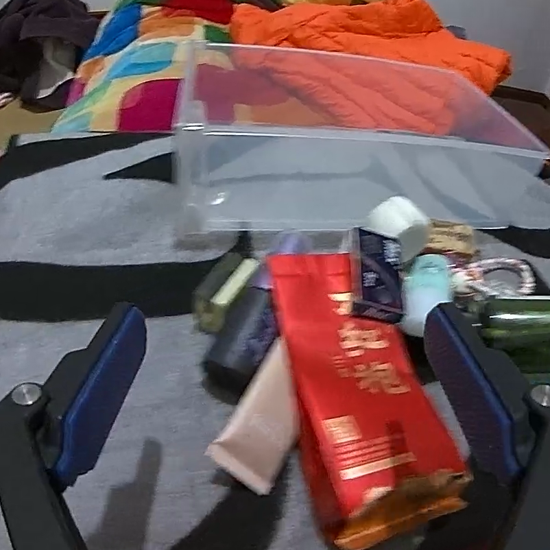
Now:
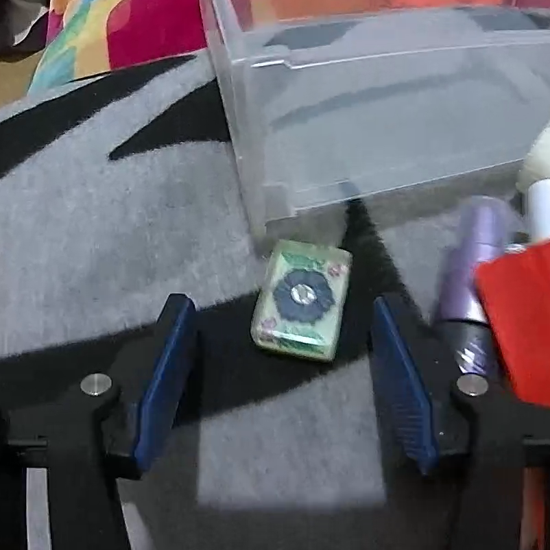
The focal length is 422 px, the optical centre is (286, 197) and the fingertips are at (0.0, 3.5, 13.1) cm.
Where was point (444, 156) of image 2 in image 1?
[321, 219]
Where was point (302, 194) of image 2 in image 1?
[213, 222]
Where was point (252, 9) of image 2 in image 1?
[235, 113]
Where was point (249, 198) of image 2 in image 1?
[179, 218]
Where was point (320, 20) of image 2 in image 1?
[280, 128]
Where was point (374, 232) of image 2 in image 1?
[251, 250]
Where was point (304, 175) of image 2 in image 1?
[217, 211]
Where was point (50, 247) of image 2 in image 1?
[51, 215]
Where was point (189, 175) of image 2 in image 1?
[149, 198]
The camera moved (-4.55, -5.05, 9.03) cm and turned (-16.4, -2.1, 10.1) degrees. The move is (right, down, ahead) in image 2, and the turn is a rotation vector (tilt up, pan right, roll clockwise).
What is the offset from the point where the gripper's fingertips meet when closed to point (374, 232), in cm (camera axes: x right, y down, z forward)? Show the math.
In image 1: (251, 250)
Lens distortion: small
Without the rotation = (251, 250) rotated by (16.4, 2.1, -10.1) degrees = (266, 133)
Shift in x = 266 - 374 = -108 px
Pixels from centre = 266 - 286 = -20 px
Depth = (focal length * move right - pixels from centre * move ahead) / shift = (422 * (-4.55) - (-20) * 9.03) / (-108) = (-1920.1 - (-180.6)) / (-108) = -1739.5 / (-108) = 16.1 cm
Right of the camera = (x - centre x) * depth / focal length = (374 - 286) * 16.1 / 422 = 3.4 cm
Down from the camera = (y - centre y) * depth / focal length = (232 - 197) * 16.1 / 422 = 1.3 cm
From the fingertips = (right, down, depth) - fingertips = (3.4, 1.3, 16.1) - (0.0, 3.5, 13.1) = (3.4, -2.2, 3.0) cm
Between the fingers? no
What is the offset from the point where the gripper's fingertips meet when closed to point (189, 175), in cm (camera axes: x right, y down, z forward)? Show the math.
In image 1: (149, 198)
Lens distortion: small
Without the rotation = (149, 198) rotated by (16.4, 2.1, -10.1) degrees = (153, 99)
Shift in y = 99 - 175 = -76 px
Pixels from centre = 99 - 197 = -98 px
Depth = (focal length * move down - pixels from centre * move ahead) / shift = (422 * (-5.05) - (-98) * 9.03) / (-76) = (-2131.1 - (-884.94)) / (-76) = -1246.16 / (-76) = 16.4 cm
Right of the camera = (x - centre x) * depth / focal length = (189 - 286) * 16.4 / 422 = -3.8 cm
Down from the camera = (y - centre y) * depth / focal length = (175 - 197) * 16.4 / 422 = -0.9 cm
From the fingertips = (right, down, depth) - fingertips = (-3.8, -0.9, 16.4) - (0.0, 3.5, 13.1) = (-3.8, -4.4, 3.3) cm
Between the fingers? no
